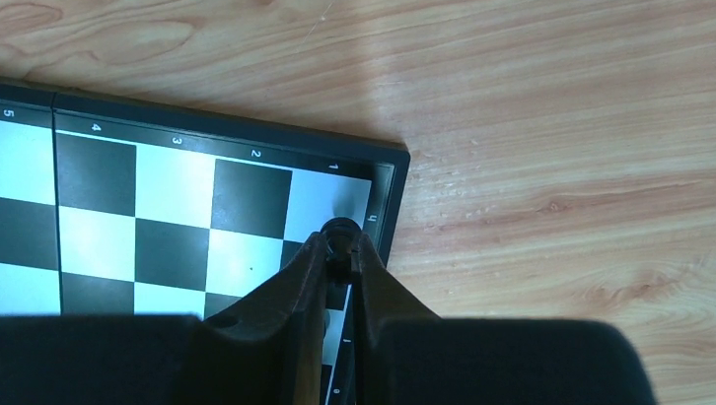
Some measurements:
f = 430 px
In the real scene, the surface at column 10, row 287 and the surface at column 32, row 253 are separated by 0.021 m, point to point.
The surface at column 388, row 175 lies at roughly 0.176 m from the camera.
The front-to-back separation from the surface at column 663, row 2 back to the surface at column 701, row 189 is 0.030 m.
Of the surface at column 10, row 287 and the surface at column 171, row 337, the more distant from the viewpoint is the surface at column 10, row 287.
The z-distance from the camera to the surface at column 562, row 105 is 0.183 m.
